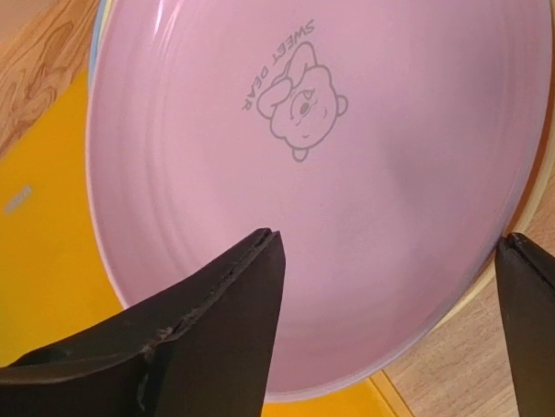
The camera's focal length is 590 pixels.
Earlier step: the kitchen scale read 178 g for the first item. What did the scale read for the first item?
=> 178 g
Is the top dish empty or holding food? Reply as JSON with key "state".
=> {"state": "empty"}
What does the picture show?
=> A pink plate with a cartoon bear printed on it sits on top of other dishes, over a yellow flat item and a wood-grain surface, with dark gripper fingers in front.
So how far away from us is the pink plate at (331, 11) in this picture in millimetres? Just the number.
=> 211
